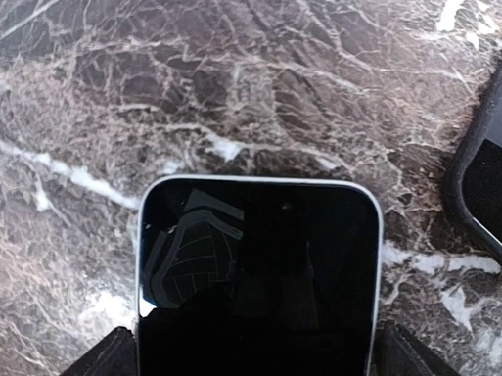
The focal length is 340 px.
**What two moves in the plane normal to the approach direction would put the TCP in line with the phone at pixel (258,267)?**
Shift 0.000m right and 0.022m up.

**How far is the phone at pixel (258,267) beyond where the jaws currently end, along the gripper axis?**
That'd be 0.013m.

